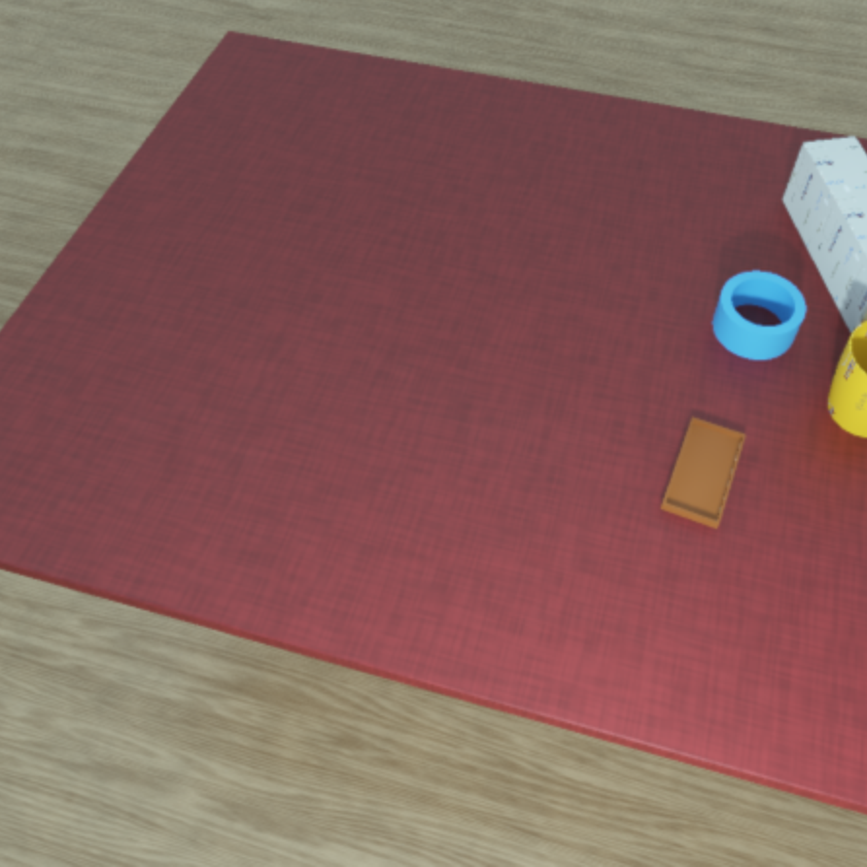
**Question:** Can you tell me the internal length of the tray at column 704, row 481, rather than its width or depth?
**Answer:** 4.5 inches.

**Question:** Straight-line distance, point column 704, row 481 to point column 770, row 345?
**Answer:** 7.8 inches.

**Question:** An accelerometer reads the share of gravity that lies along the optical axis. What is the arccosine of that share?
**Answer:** 32 deg.

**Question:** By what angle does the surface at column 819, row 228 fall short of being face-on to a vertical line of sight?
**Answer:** 90 deg.

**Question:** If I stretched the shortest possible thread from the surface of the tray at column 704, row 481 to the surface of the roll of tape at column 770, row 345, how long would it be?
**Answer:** 4.6 inches.

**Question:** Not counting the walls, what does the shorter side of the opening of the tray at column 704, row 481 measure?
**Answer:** 2.2 inches.

